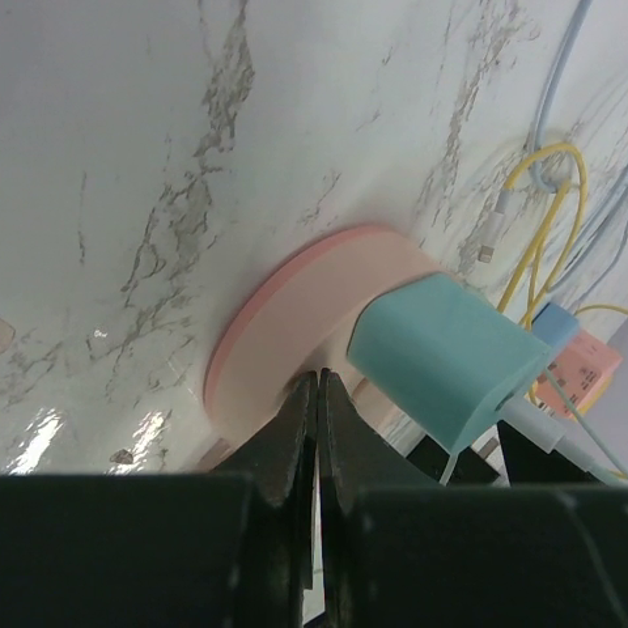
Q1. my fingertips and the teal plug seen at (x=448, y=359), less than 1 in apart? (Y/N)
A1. N.

